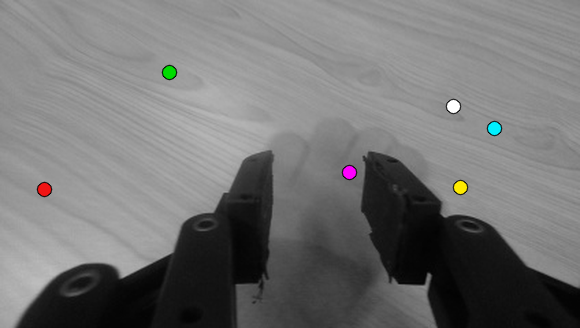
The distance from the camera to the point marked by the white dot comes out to 0.175 m.
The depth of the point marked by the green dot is 0.188 m.
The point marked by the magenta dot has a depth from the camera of 0.147 m.
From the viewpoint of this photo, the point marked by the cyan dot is 0.168 m away.
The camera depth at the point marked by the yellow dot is 0.152 m.
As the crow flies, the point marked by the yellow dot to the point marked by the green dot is 0.182 m.
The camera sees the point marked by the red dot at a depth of 0.154 m.
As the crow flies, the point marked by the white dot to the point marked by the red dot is 0.231 m.
